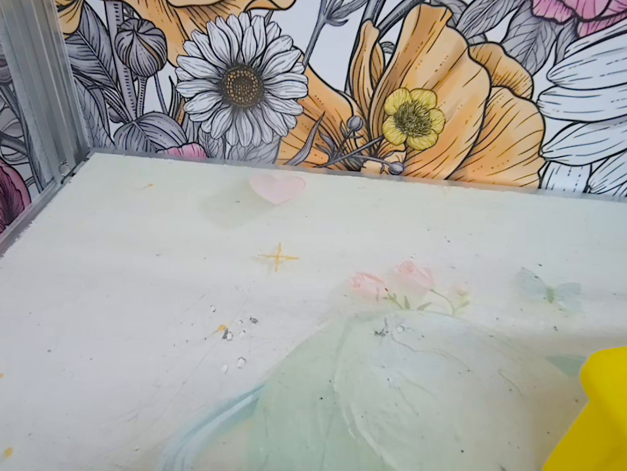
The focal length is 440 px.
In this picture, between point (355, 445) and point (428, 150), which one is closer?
point (355, 445)

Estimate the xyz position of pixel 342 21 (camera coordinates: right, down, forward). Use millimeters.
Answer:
(23, -174, 398)

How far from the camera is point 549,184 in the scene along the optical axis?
46.9 cm

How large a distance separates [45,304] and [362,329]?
20.9 cm

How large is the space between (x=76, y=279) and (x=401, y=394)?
0.228 m

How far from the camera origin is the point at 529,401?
0.256 meters

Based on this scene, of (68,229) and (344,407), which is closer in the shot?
(344,407)

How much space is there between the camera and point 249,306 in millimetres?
293

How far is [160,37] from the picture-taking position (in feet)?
1.361

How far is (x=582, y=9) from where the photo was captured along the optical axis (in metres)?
0.381

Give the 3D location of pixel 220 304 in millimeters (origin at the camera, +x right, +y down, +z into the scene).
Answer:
(-64, 43, 292)

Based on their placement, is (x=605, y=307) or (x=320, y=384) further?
(x=605, y=307)

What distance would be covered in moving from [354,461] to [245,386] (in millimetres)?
70

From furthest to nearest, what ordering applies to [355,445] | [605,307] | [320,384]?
[605,307] → [320,384] → [355,445]

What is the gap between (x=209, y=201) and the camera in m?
0.384

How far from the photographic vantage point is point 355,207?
0.393 m

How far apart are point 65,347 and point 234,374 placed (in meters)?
0.105

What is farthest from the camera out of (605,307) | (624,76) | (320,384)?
(624,76)

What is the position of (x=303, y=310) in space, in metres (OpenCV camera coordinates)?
(-0.008, 0.047, 0.294)

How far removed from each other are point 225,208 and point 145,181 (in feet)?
0.286

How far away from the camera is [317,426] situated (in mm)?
231

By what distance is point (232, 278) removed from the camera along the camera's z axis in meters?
0.313

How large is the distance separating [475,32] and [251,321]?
29.9cm
